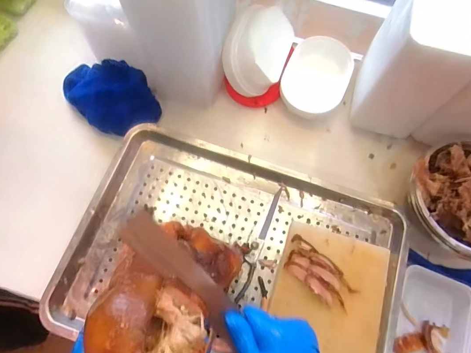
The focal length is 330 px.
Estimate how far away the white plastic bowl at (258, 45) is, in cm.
59.1
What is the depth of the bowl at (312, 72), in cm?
62.1
